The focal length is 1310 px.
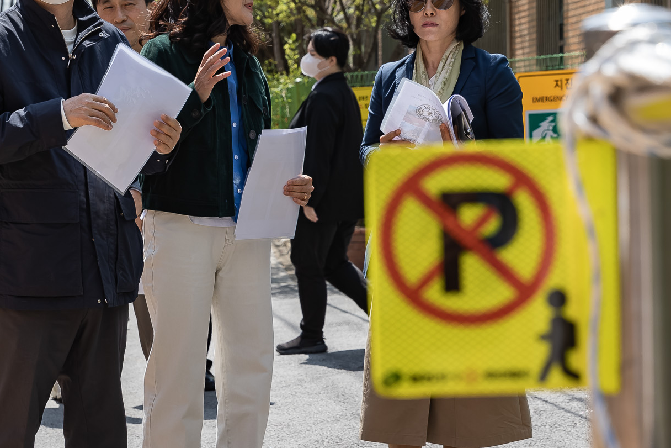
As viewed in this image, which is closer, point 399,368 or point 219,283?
point 399,368

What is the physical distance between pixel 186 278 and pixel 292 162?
567mm

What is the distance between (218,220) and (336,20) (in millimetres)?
12123

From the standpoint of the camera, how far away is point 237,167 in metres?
4.71

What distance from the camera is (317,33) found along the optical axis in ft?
26.8

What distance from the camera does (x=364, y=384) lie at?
4.85 metres

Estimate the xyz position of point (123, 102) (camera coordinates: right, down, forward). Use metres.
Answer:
(-0.66, -0.38, 4.06)

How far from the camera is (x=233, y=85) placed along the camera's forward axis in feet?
15.5

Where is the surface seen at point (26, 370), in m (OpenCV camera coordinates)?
(-0.98, 0.46, 4.10)

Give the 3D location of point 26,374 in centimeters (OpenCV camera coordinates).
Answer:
(-98, 47, 410)

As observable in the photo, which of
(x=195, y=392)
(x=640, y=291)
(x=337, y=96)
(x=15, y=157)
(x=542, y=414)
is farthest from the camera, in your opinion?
(x=337, y=96)

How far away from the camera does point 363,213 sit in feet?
29.9

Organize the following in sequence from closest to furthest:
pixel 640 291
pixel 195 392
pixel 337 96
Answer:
1. pixel 640 291
2. pixel 195 392
3. pixel 337 96

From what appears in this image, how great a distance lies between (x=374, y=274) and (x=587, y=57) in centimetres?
29

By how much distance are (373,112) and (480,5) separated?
570mm

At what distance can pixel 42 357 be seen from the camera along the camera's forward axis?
4.13 meters

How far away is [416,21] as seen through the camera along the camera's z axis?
15.5 ft

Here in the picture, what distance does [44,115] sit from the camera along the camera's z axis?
3877mm

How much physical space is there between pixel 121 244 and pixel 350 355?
4.51 meters

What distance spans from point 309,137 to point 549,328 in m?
7.03

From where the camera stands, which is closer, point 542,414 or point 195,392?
point 195,392

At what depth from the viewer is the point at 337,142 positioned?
8332mm

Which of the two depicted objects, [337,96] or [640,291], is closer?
[640,291]
